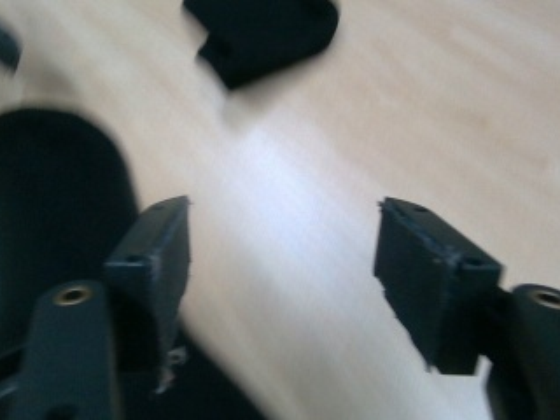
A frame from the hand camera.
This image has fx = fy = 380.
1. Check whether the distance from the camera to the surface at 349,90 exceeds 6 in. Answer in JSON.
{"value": true}
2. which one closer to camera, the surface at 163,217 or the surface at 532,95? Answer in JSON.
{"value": "surface at 163,217"}
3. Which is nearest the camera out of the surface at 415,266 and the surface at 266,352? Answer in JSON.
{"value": "surface at 415,266"}
